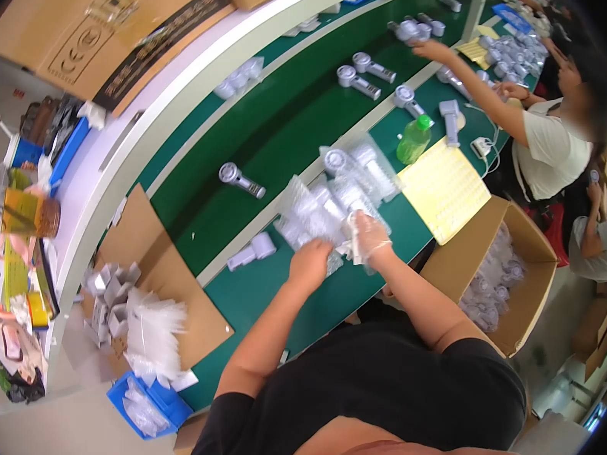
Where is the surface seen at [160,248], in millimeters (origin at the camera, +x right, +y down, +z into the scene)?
(-516, 76, 747)

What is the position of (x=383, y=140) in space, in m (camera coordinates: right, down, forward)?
(0.247, -0.266, 0.667)

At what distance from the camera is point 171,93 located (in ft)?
0.725

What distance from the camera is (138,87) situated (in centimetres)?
21.6

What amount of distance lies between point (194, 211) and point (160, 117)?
1.759 ft

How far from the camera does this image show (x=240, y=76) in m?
0.714

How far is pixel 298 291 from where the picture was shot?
356 mm

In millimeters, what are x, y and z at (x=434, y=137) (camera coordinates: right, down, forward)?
(401, -273, 608)

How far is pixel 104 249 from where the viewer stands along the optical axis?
796 millimetres

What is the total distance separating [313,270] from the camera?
344 millimetres

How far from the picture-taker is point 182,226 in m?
0.740

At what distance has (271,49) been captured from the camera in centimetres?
70.8

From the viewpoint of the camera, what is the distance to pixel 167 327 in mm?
613
